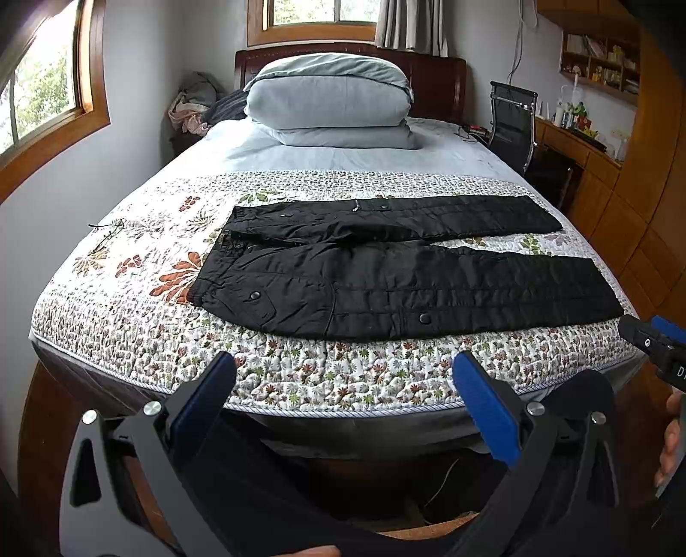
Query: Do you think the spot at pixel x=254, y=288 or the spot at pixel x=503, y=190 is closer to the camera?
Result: The spot at pixel x=254, y=288
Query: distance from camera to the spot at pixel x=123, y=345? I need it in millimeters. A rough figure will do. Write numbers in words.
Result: Three hundred thirty-two millimetres
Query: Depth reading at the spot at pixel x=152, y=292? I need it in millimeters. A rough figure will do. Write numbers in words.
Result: Four hundred fourteen millimetres
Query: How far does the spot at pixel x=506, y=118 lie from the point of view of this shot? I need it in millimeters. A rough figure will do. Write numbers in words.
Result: One thousand two hundred fourteen millimetres
